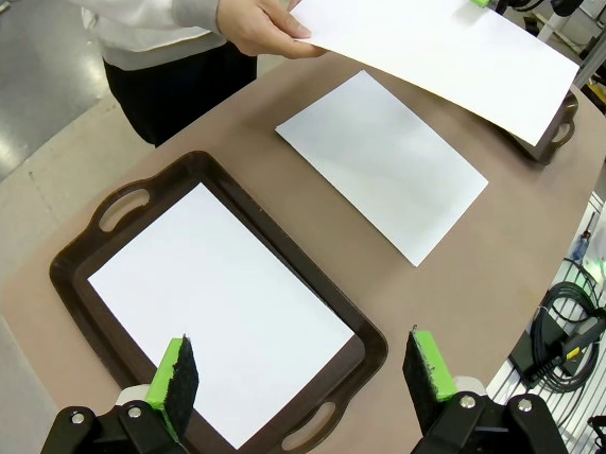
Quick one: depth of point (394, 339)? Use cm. It's about 48.6 centimetres away.
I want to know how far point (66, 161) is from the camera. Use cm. Approximately 147.7 centimetres.
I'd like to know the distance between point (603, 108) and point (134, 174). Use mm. That's roughly 2546 millimetres.
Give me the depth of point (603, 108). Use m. About 1.769 metres.
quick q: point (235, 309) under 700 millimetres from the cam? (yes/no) yes
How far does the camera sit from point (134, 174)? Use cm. About 53.3 centimetres.
